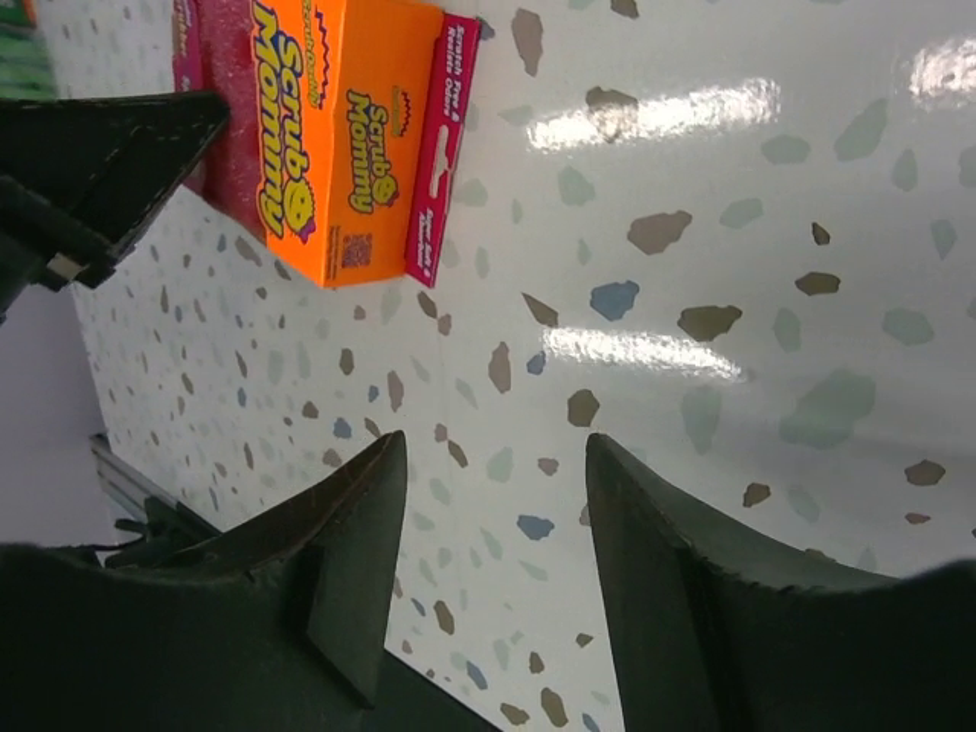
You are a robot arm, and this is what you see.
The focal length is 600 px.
Query: whats the distance to the orange pack @ 340,64 from the gripper fingers
A. 0.13 meters
B. 0.08 meters
Result: A
